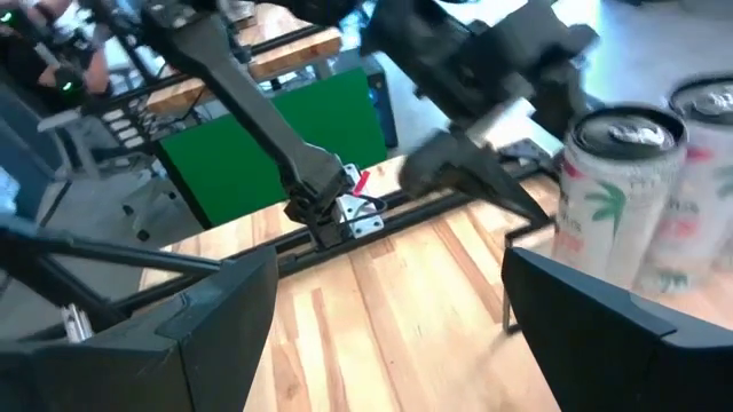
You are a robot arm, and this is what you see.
For the fingertips to be even with the can at 624,150, the arm must advance 10.0 centimeters.
For the fingers to line up with the can at 624,150, the hand should shift 12.8 centimeters right.
